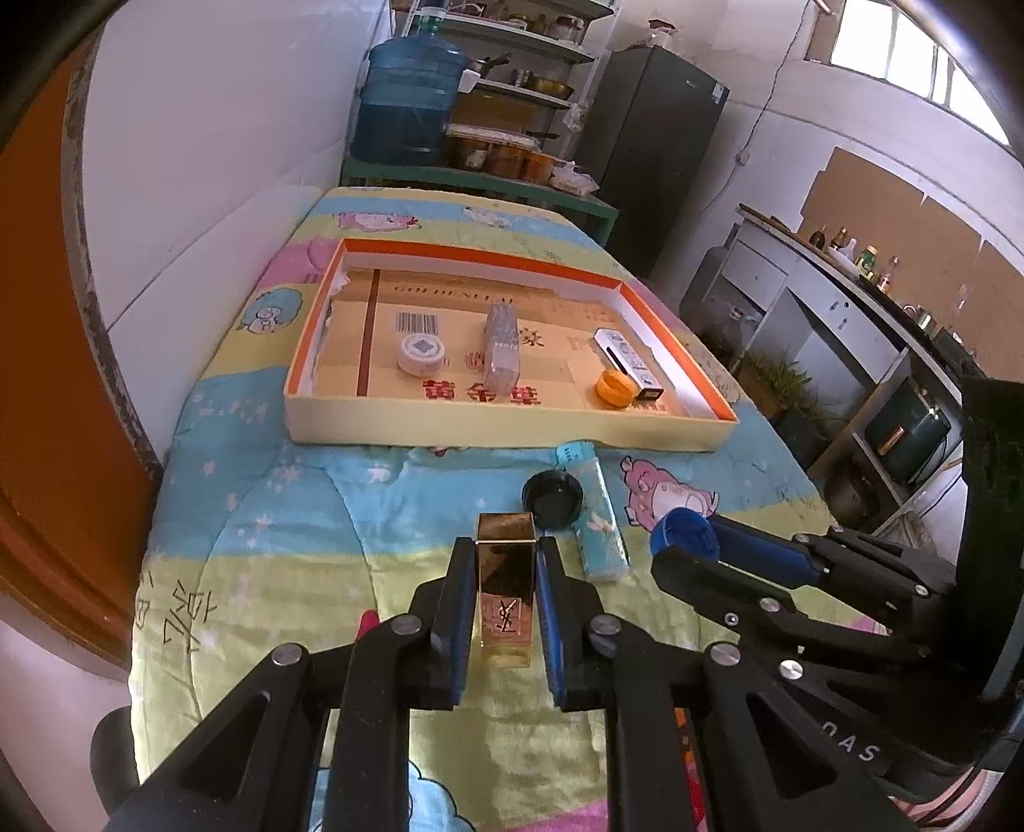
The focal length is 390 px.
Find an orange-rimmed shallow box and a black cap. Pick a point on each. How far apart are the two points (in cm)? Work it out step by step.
Orange-rimmed shallow box: at (382, 290), depth ≈ 30.3 cm
Black cap: at (552, 495), depth ≈ 19.3 cm
Offset in the image plane ≈ 20.3 cm
Depth offset = 30.3 - 19.3 = 11.0 cm
Total distance = sqrt(offset in the image plane^2 + depth offset^2) = sqrt(20.3^2 + 11.0^2) = 23.1 cm
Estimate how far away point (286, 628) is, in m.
0.124
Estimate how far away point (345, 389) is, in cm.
21.7
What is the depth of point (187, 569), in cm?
12.2
